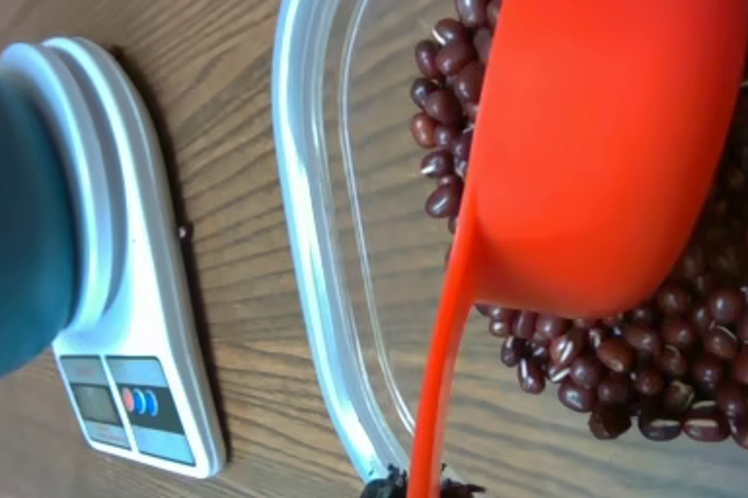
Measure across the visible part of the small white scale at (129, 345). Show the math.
Actual size ≈ 21.3 cm
Opposite edges: (62, 38), (154, 466)
Size in the image = sqrt((154 - 62)^2 + (466 - 38)^2) = 438 px
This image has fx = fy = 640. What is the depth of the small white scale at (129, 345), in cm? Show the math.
Distance = focal length * actual size / size in the image = 640 * 21.3 / 438 = 31.1 cm
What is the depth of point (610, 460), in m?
0.164
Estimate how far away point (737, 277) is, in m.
0.115
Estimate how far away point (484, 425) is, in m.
0.191
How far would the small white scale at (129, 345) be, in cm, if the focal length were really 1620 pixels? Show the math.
Distance = focal length * actual size / size in the image = 1620 * 21.3 / 438 = 78.8 cm
